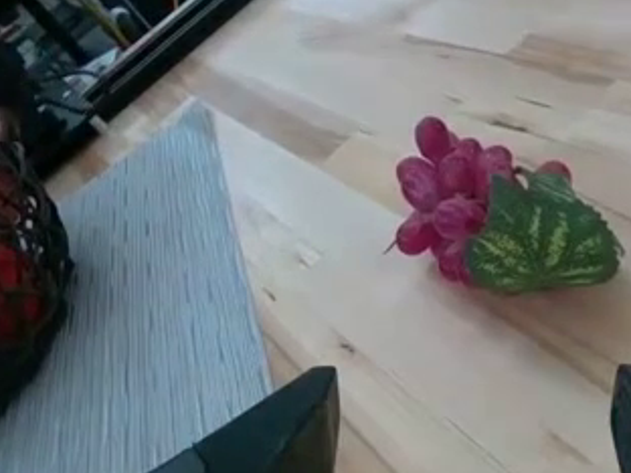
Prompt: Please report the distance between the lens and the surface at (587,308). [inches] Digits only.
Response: 10.0

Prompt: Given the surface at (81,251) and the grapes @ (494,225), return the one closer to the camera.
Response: grapes @ (494,225)

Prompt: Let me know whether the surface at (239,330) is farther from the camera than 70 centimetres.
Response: no

